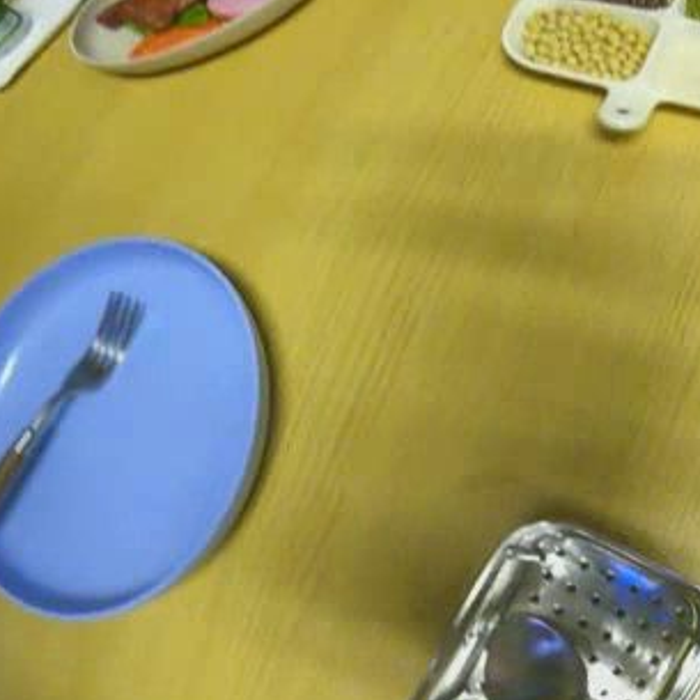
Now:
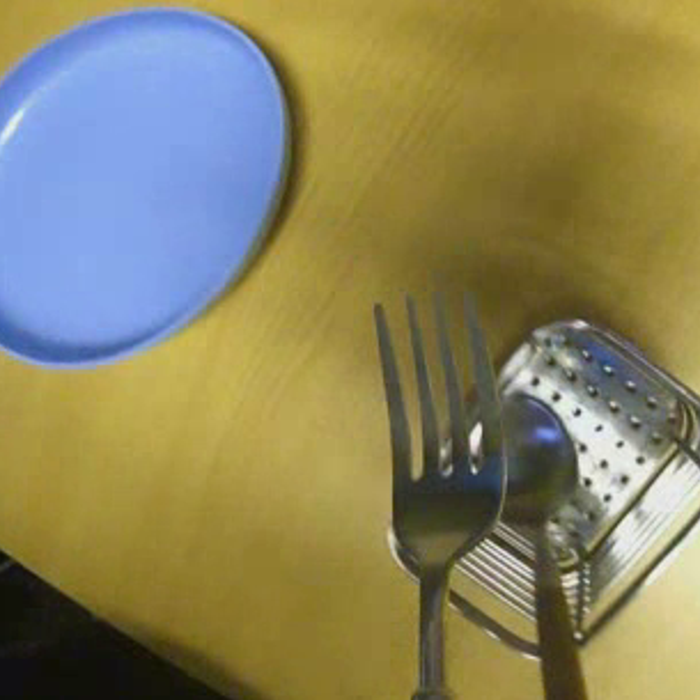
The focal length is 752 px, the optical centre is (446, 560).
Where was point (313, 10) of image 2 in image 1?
[275, 226]
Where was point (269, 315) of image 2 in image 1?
[269, 553]
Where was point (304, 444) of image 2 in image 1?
[317, 680]
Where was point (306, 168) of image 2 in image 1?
[286, 400]
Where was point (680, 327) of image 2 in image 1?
[674, 515]
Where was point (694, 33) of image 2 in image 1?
[630, 196]
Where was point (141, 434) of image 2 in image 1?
[157, 680]
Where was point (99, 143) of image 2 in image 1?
[89, 388]
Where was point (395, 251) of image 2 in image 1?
[380, 476]
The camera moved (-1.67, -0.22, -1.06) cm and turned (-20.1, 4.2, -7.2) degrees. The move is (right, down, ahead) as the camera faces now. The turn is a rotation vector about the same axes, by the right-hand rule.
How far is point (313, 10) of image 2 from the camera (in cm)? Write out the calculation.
Match in image 1: (275, 226)
Lens distortion: too large to triangulate
Depth by eye ≈ 26.0 cm
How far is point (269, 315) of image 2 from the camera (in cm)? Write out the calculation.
Match in image 1: (269, 553)
Lens distortion: too large to triangulate
Depth by eye ≈ 31.2 cm
